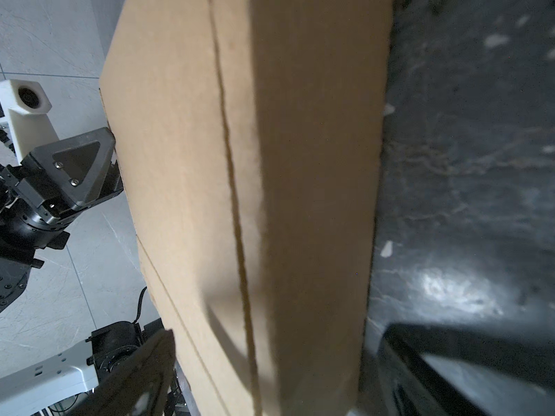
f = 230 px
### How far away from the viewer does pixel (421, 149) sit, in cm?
around 7.0 centimetres

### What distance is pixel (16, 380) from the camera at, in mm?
around 358 millimetres

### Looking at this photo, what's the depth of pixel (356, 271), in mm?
around 87 millimetres

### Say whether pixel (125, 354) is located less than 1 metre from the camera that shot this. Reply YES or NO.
YES

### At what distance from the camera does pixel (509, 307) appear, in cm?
around 6.2 centimetres

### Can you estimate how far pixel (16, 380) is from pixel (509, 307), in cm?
around 59.4 centimetres

